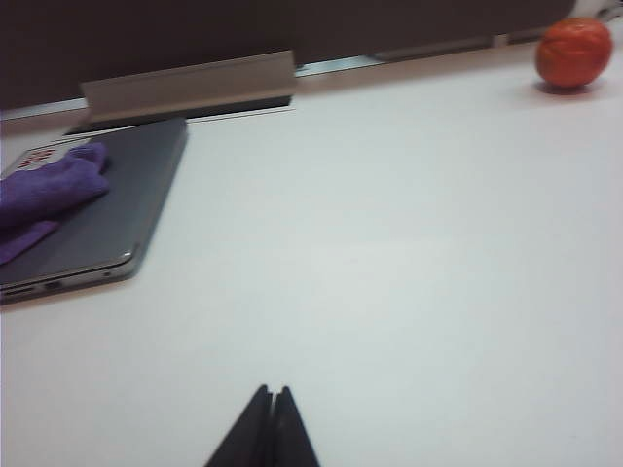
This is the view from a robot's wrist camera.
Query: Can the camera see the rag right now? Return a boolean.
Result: true
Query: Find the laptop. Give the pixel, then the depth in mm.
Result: (106, 224), 400 mm
